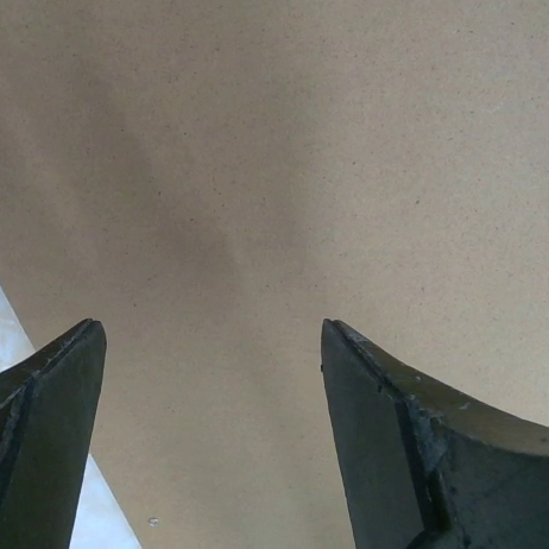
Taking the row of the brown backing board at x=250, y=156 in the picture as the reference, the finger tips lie below it.
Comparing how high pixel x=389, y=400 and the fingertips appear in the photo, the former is lower.
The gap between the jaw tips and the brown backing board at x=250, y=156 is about 2.6 in.
